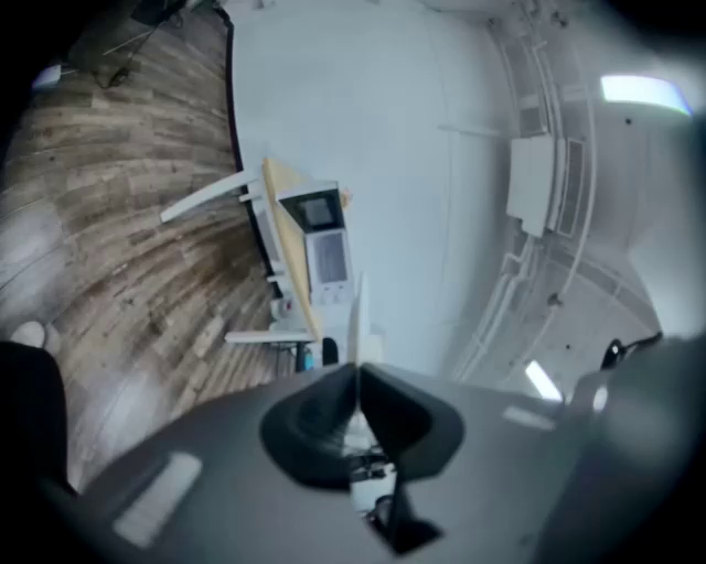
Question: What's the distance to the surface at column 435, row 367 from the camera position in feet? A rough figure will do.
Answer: 11

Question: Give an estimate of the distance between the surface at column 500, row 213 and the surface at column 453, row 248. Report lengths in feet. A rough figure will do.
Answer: 3

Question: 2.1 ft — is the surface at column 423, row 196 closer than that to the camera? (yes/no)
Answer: No.

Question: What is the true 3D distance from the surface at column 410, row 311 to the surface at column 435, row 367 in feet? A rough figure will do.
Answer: 7

